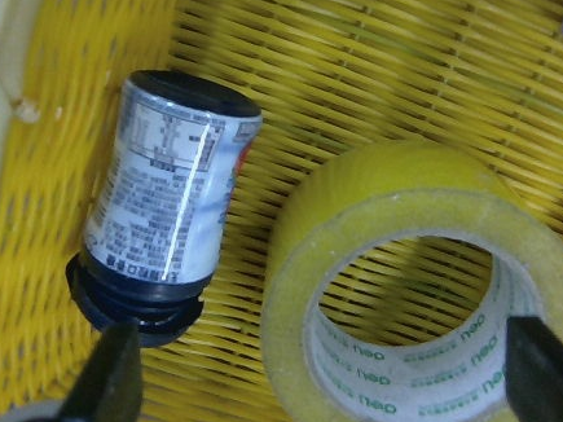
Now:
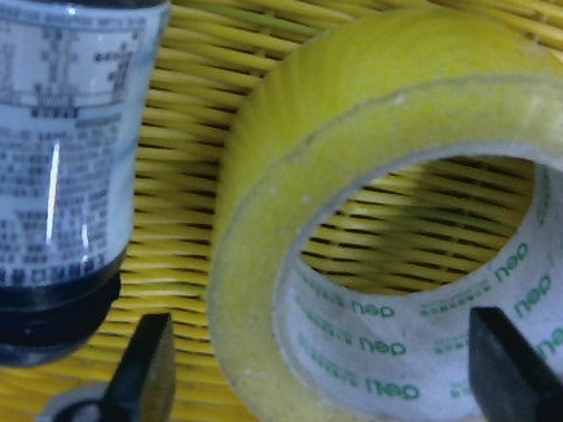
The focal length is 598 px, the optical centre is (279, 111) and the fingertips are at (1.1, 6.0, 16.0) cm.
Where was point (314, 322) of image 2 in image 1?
[326, 351]
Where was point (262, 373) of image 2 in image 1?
[289, 373]
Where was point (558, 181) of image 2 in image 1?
[503, 267]
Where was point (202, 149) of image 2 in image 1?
[261, 219]
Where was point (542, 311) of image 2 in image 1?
[489, 361]
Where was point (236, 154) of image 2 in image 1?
[284, 223]
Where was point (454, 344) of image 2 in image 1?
[426, 382]
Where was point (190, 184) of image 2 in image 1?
[249, 243]
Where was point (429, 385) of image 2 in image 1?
[403, 406]
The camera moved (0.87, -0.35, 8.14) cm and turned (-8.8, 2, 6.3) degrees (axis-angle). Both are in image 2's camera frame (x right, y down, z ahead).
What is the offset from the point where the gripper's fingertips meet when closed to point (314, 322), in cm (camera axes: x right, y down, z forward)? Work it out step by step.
In image 1: (326, 351)
Lens distortion: small
Corrected for the turn = (326, 351) rotated by (8.8, -2, -6.3) degrees = (323, 244)
Disparity in y = 244 - 322 = -78 px
Pixels from centre = 244 - 111 = 133 px
Depth = (focal length × move down - pixels from centre × move ahead) / disparity = (598 × (-0.35) - 133 × 8.14) / (-78) = (-209.3 - 1082.62) / (-78) = -1291.92 / (-78) = 16.6 cm
Right of the camera = (x - centre x) × depth / focal length = (314 - 279) × 16.6 / 598 = 1.0 cm
Down from the camera = (y - centre y) × depth / focal length = (322 - 111) × 16.6 / 598 = 5.9 cm
From the fingertips = (right, down, depth) - fingertips = (1.0, 5.9, 16.6) - (1.1, 6.0, 16.0) = (-0.1, -0.1, 0.6) cm
Between the fingers? maybe
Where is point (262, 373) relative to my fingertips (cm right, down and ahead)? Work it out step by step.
In image 1: (289, 373)
Lens distortion: small
Corrected for the turn = (289, 373) rotated by (8.8, -2, -6.3) degrees = (290, 268)
Disparity in y = 268 - 373 = -105 px
Pixels from centre = 268 - 111 = 157 px
Depth = (focal length × move down - pixels from centre × move ahead) / disparity = (598 × (-0.35) - 157 × 8.14) / (-105) = (-209.3 - 1277.98) / (-105) = -1487.28 / (-105) = 14.2 cm
Right of the camera = (x - centre x) × depth / focal length = (262 - 279) × 14.2 / 598 = -0.4 cm
Down from the camera = (y - centre y) × depth / focal length = (373 - 111) × 14.2 / 598 = 6.2 cm
From the fingertips = (right, down, depth) - fingertips = (-0.4, 6.2, 14.2) - (1.1, 6.0, 16.0) = (-1.5, 0.2, -1.8) cm
Between the fingers? yes
